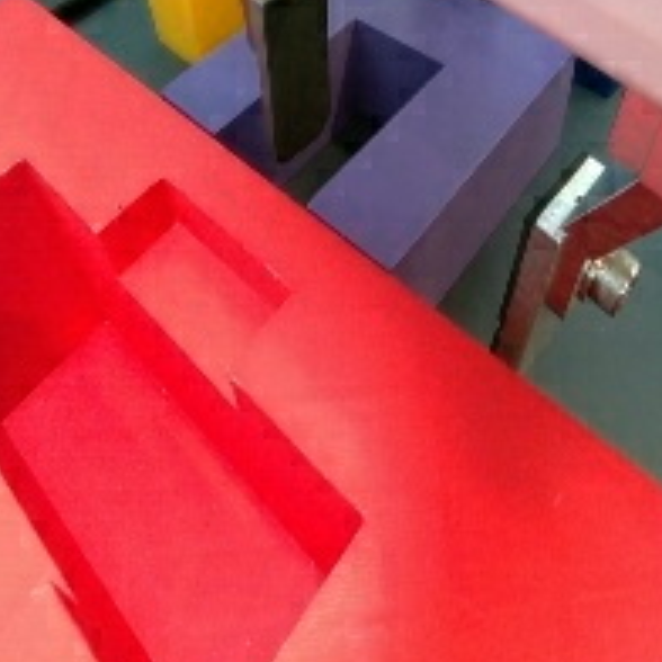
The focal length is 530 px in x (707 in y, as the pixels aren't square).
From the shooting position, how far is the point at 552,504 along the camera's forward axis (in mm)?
74

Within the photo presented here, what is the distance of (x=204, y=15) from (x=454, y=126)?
4.96 inches

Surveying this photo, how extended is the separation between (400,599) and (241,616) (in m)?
0.06

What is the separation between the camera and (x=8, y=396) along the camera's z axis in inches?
5.75

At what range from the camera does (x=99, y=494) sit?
13.4cm

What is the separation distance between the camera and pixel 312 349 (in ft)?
0.30

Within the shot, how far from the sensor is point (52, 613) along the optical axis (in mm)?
75

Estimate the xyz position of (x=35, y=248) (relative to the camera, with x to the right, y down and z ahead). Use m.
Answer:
(-0.074, -0.016, 0.136)

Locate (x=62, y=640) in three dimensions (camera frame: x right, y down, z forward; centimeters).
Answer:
(-3.6, 3.1, 7.3)

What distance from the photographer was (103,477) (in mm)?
136

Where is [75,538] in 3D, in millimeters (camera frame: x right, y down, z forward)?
(-61, 37, 129)

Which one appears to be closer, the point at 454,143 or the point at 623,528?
the point at 623,528

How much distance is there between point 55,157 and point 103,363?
0.05 metres

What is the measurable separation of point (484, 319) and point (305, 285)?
78 mm

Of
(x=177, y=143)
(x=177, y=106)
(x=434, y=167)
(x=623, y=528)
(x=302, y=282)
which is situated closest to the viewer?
(x=623, y=528)

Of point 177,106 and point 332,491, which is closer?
point 332,491

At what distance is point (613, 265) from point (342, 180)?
0.235ft

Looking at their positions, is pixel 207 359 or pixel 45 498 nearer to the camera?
pixel 207 359

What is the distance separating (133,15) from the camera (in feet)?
0.88

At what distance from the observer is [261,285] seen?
10.7cm

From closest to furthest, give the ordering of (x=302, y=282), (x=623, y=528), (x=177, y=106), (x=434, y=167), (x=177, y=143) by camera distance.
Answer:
(x=623, y=528), (x=302, y=282), (x=177, y=143), (x=434, y=167), (x=177, y=106)

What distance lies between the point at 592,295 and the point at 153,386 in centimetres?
11.3

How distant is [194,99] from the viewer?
0.17m
